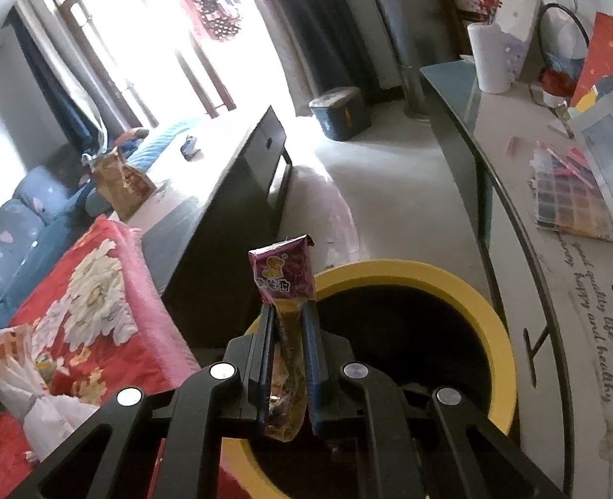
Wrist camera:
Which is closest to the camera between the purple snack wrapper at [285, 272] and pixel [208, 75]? The purple snack wrapper at [285, 272].
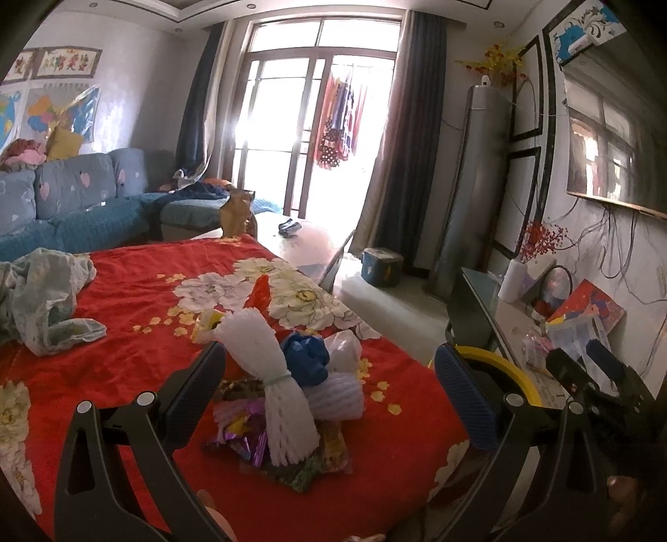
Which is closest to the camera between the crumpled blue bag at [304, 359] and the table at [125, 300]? The crumpled blue bag.
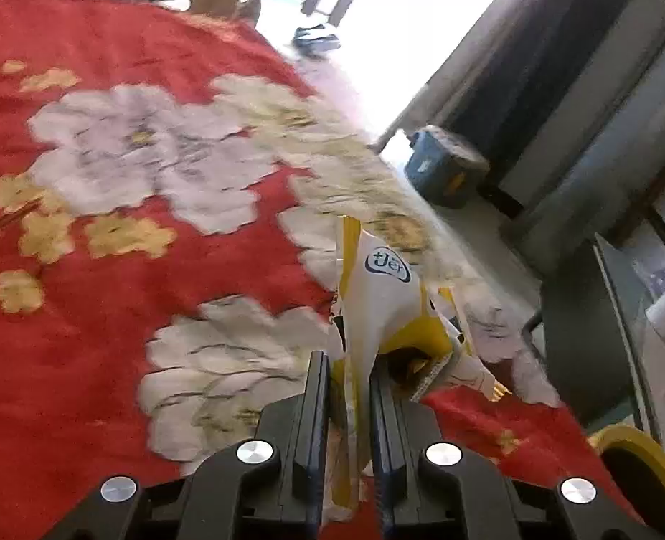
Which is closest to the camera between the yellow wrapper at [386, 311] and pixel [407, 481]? Pixel [407, 481].
